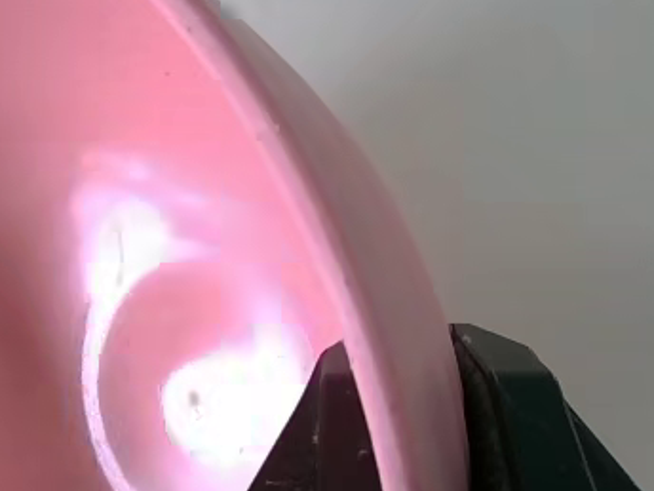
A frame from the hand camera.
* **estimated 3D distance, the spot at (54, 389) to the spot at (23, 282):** 0.022 m
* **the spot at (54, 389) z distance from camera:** 0.147 m
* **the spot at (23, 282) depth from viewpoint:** 0.146 m
